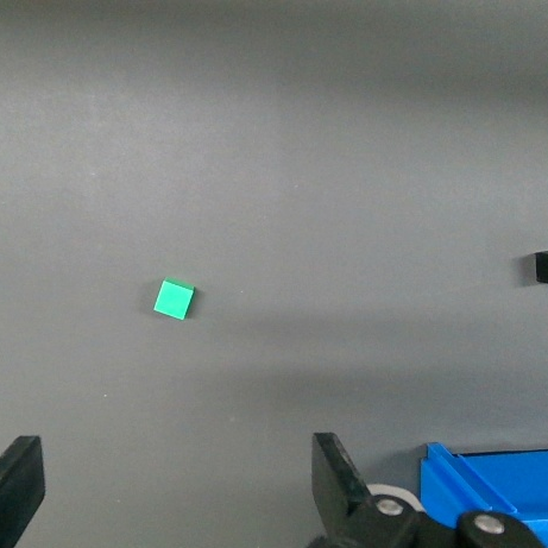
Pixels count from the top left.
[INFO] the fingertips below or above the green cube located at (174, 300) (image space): Below
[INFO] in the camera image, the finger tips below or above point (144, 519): Above
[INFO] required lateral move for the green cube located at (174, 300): Left
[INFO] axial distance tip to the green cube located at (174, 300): 36 centimetres
